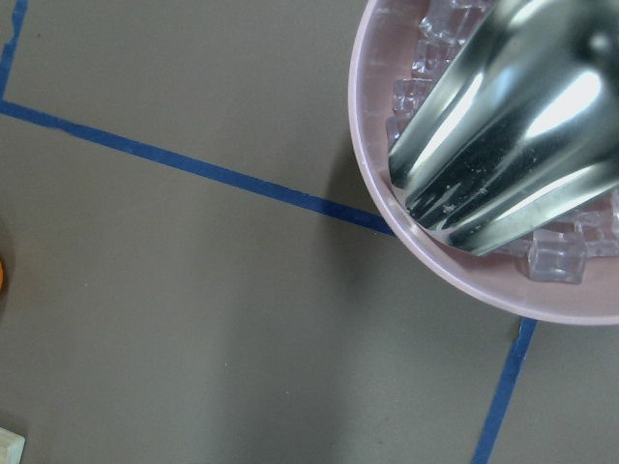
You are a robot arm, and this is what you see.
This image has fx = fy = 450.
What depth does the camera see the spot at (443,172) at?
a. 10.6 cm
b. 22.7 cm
b
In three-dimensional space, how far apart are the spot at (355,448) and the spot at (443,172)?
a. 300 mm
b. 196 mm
b
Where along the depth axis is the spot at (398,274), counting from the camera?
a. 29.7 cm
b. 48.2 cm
a
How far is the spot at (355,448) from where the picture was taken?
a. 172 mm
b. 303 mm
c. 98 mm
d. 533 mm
b
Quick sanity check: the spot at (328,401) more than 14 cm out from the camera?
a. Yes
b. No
a
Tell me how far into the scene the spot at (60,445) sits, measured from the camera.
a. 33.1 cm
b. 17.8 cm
a
